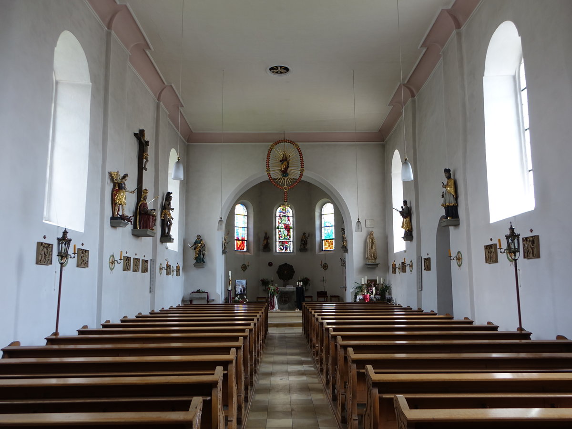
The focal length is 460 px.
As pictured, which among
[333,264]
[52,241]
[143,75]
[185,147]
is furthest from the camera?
[333,264]

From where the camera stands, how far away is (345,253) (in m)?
17.6

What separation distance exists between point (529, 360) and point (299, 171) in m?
12.4

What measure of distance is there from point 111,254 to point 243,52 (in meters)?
5.11

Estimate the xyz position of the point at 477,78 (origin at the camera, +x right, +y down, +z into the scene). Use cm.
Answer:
(330, -234, 800)

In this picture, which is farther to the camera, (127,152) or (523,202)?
(127,152)

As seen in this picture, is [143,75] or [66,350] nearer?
[66,350]

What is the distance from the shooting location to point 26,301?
18.7 ft

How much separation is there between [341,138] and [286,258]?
8.17m

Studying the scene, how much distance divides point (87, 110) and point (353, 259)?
9786 mm

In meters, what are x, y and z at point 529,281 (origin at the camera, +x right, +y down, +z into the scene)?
(3.32, 0.92, 6.33)

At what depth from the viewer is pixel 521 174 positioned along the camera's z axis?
757 centimetres

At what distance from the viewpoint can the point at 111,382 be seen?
2.82m

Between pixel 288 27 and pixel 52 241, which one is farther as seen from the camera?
pixel 288 27

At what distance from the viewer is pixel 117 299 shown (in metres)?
8.64

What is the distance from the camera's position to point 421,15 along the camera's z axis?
8742 mm

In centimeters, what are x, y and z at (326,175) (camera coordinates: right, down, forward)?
(135, -131, 1551)

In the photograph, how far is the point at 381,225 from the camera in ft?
50.3

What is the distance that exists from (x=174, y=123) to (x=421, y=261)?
799 centimetres

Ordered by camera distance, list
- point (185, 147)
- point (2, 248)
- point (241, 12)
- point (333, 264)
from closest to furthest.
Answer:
point (2, 248), point (241, 12), point (185, 147), point (333, 264)

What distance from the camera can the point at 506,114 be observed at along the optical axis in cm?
774

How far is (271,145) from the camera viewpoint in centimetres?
1474

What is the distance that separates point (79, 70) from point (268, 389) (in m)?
5.87
